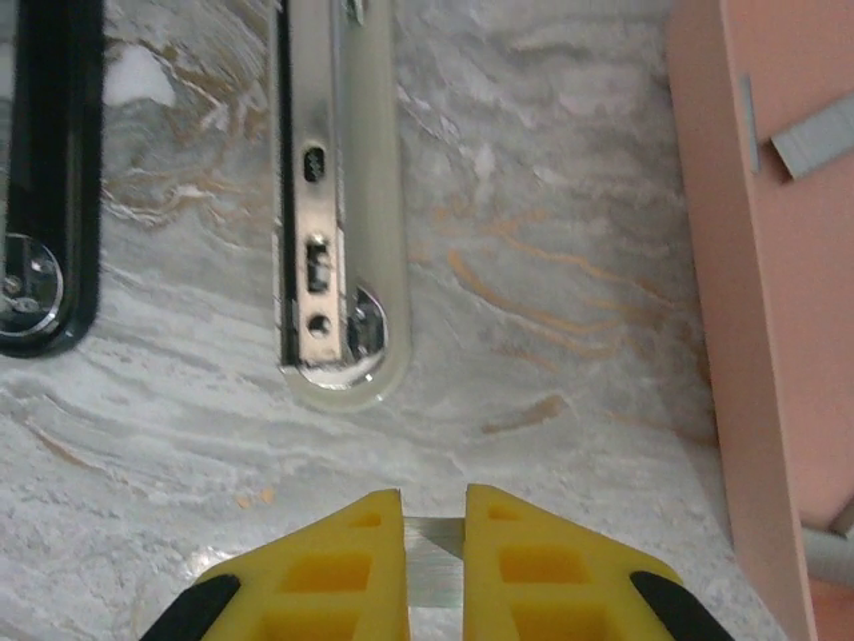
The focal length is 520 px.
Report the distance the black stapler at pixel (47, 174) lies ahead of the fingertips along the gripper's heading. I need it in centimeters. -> 7.9 cm
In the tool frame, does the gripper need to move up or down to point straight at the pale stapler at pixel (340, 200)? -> up
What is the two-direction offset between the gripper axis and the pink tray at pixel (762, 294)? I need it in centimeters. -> right 6.2 cm and up 3.5 cm
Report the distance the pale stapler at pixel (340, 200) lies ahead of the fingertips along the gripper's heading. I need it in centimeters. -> 4.8 cm
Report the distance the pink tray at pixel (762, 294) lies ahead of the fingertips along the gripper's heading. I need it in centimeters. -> 2.1 cm
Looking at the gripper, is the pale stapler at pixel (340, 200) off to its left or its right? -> left
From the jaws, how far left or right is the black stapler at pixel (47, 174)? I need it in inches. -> left 4.2 in
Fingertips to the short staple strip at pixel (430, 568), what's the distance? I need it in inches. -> 0.5 in
